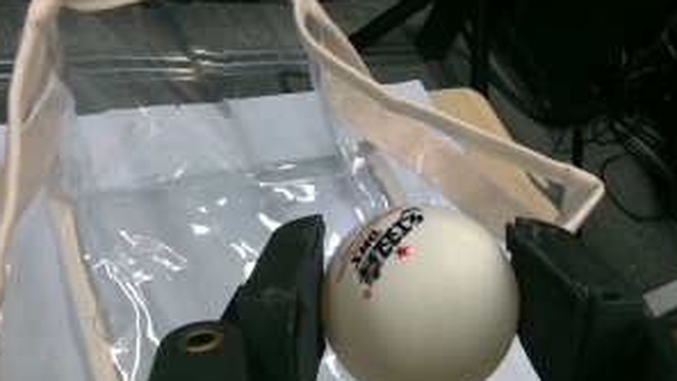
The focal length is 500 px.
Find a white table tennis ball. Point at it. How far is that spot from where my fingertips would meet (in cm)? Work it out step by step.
Where the fingertips would meet: at (416, 256), depth ≈ 11.2 cm
White table tennis ball: at (420, 293), depth ≈ 8.5 cm
Ahead = object depth - fingertip depth = 8.5 - 11.2 = -2.7 cm
Right of the fingertips ≈ -0.1 cm
Down from the fingertips ≈ 0.5 cm
Distance = sqrt(ahead^2 + right^2 + down^2) = sqrt((-2.7)^2 + (-0.1)^2 + 0.5^2) = 2.7 cm
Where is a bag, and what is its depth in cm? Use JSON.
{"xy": [165, 160], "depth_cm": 37.1}
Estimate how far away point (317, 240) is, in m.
0.097
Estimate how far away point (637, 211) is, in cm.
156.3
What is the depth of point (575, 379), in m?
0.075
